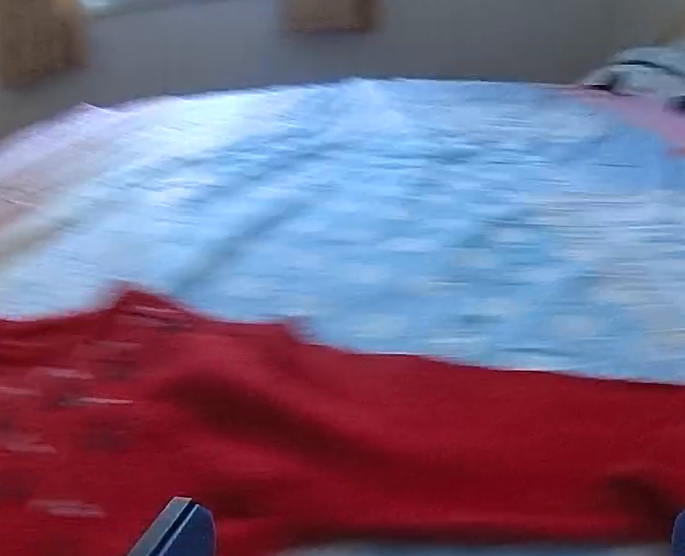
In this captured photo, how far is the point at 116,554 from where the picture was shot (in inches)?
8.66

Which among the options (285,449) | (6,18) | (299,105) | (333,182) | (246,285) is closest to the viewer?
(285,449)

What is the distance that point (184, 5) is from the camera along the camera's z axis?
2000 mm

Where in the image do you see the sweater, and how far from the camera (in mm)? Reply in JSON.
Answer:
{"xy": [67, 473], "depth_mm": 269}

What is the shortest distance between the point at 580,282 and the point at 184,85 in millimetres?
2049

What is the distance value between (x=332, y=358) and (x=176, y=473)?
0.127 m

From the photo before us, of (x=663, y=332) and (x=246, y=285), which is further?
(x=246, y=285)

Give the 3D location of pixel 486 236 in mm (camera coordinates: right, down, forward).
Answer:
(128, -38, 502)

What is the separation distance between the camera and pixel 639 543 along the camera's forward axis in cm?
20.9

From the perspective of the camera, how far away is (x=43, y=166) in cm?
87.0

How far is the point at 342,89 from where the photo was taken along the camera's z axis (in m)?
1.328

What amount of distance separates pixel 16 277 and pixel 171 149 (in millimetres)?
415

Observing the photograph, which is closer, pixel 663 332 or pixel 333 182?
pixel 663 332

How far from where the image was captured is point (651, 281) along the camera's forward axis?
421 millimetres

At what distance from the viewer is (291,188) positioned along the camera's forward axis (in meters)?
0.647

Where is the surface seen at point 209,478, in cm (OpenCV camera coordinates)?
(-6.6, 9.3, 25.5)

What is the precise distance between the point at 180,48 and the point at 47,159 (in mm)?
1340

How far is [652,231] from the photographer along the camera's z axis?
0.511 m
